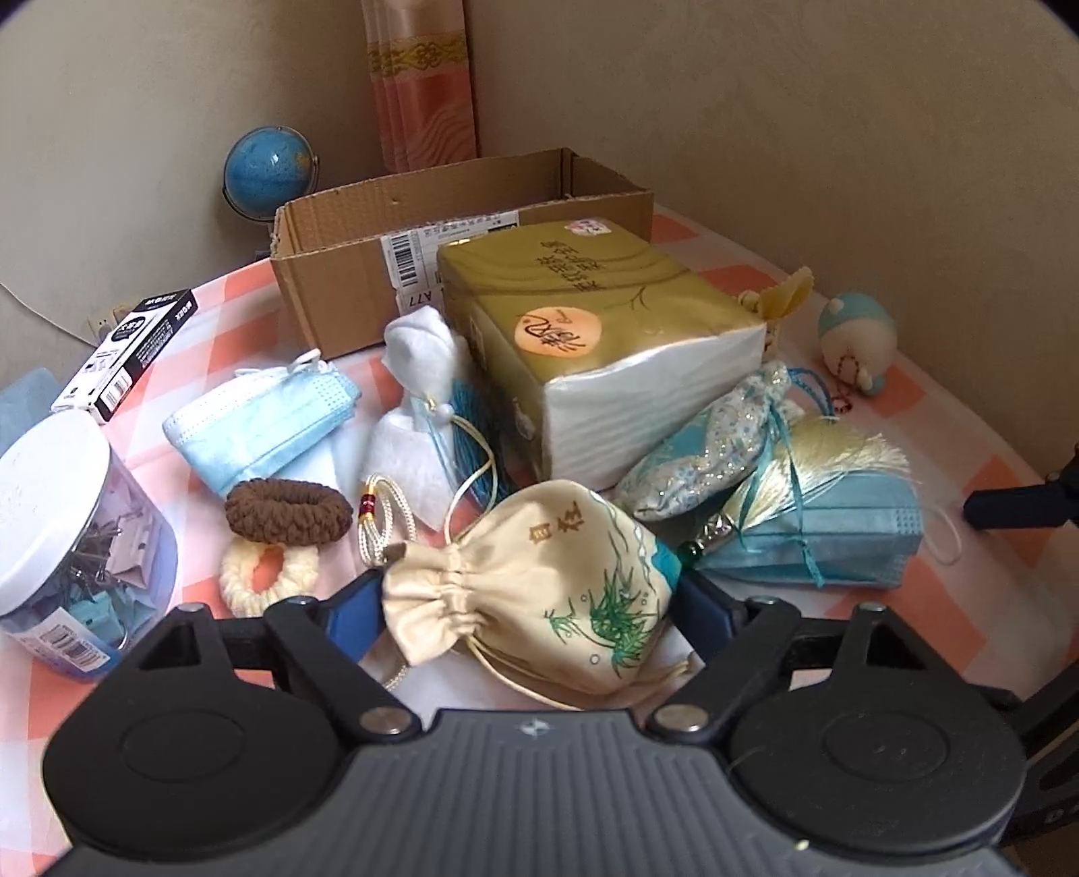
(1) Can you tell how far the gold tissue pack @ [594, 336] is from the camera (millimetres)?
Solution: approx. 163 millimetres
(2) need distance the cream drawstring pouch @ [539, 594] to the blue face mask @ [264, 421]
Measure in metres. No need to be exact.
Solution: approx. 0.14 metres
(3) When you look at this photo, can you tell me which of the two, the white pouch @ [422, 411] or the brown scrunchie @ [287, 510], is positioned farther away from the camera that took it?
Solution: the white pouch
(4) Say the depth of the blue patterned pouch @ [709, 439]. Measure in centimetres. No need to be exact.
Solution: approx. 15 centimetres
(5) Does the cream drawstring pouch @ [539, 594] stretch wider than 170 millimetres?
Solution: no
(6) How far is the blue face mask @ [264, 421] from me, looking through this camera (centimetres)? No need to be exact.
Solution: approx. 19 centimetres
